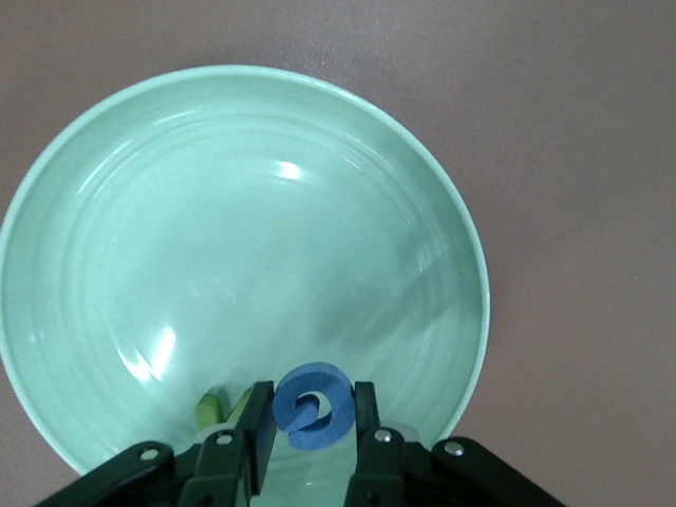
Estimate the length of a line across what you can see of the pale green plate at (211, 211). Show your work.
True size ≈ 13.8 cm
Opposite edges: (225, 65), (249, 384)
Size in pixels = sqrt((249 - 225)^2 + (384 - 65)^2) = 320 px
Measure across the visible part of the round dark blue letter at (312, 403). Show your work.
True size ≈ 3.1 cm
Opposite edges: (306, 365), (320, 448)
Size in pixels = sqrt((320 - 306)^2 + (448 - 365)^2) = 84 px
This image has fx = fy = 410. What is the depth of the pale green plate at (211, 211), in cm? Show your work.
Distance = focal length * true size / size in pixels = 410 * 13.8 / 320 = 17.7 cm
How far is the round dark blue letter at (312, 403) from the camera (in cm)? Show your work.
Distance = focal length * true size / size in pixels = 410 * 3.1 / 84 = 15.1 cm
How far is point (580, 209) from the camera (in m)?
0.184
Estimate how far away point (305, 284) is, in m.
0.185
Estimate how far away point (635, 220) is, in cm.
18.6
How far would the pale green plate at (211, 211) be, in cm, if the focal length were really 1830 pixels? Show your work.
Distance = focal length * true size / size in pixels = 1830 * 13.8 / 320 = 78.9 cm
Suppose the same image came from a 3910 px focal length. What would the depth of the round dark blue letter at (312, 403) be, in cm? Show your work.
Distance = focal length * true size / size in pixels = 3910 * 3.1 / 84 = 144.3 cm
